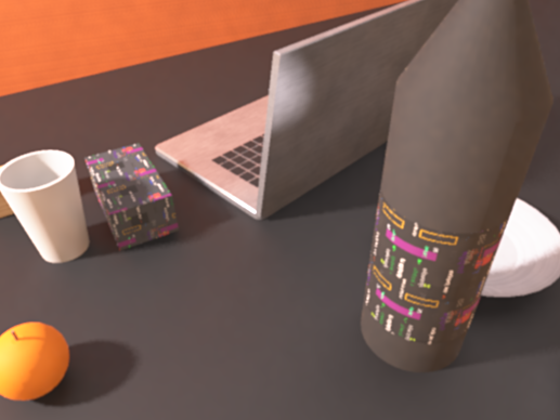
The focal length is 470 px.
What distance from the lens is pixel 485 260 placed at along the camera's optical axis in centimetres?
32.5

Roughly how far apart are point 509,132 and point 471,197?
44mm

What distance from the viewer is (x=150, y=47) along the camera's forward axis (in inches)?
96.46

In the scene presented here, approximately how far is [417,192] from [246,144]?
40.3cm

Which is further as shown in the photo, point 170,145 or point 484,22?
point 170,145

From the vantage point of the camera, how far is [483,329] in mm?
432

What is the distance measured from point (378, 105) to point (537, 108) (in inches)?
13.83

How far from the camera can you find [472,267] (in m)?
0.32

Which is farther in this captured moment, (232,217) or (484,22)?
(232,217)

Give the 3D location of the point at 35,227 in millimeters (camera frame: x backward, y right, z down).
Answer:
(-463, -247, 18)

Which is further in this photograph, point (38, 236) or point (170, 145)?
point (170, 145)

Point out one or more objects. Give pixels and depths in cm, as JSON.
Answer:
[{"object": "box", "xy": [132, 196], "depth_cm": 50.6}, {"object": "laptop", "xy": [312, 109], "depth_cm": 49.0}, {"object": "cup", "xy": [47, 204], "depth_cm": 44.6}, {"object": "bottle", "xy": [455, 163], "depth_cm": 27.2}]

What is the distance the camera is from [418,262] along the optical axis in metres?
0.33

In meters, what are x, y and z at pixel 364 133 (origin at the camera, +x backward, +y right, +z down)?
(-0.618, 0.110, -0.100)

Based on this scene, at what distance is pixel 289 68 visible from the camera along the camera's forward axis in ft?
1.38

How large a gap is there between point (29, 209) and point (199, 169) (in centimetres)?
22.8

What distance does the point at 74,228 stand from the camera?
486 millimetres

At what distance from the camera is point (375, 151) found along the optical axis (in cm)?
67.3
